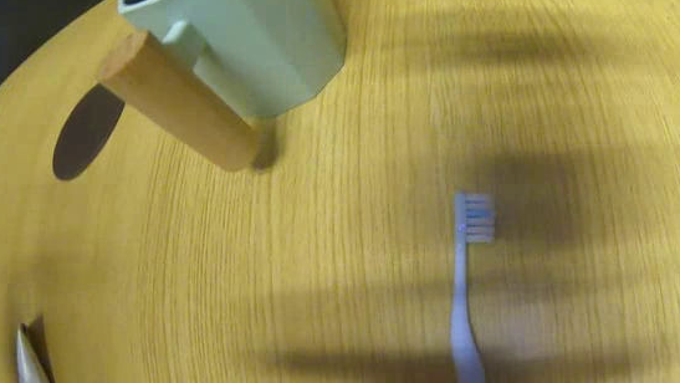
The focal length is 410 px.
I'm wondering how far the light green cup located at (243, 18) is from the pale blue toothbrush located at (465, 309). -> 15.2 cm.
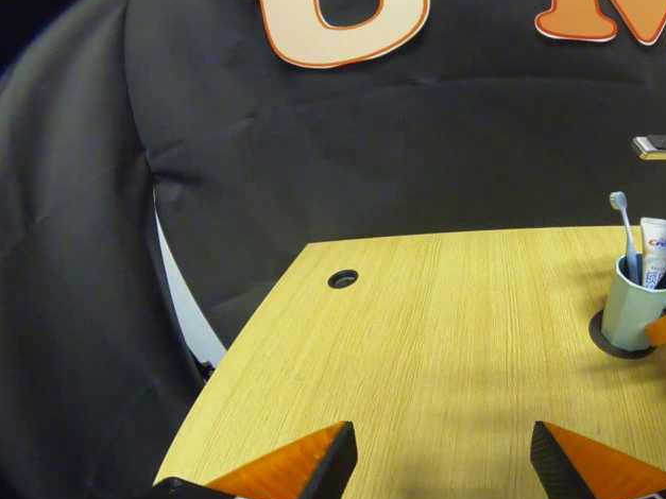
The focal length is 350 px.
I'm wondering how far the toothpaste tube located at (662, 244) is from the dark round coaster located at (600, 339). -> 15.6 cm.
